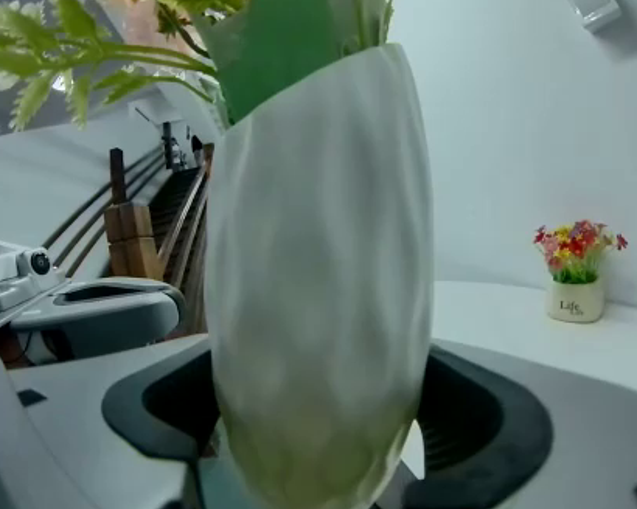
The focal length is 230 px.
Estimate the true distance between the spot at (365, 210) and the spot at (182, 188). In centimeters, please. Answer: About 441.6 centimeters apart.
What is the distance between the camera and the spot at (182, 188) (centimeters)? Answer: Approximately 363.4 centimeters.
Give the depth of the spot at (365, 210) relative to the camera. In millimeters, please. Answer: Close to 72 millimeters.
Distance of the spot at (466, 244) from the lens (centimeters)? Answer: It's about 73.0 centimeters away.
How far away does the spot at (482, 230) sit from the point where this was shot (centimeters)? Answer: Its depth is about 64.5 centimeters.
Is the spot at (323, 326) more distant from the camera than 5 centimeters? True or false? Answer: true
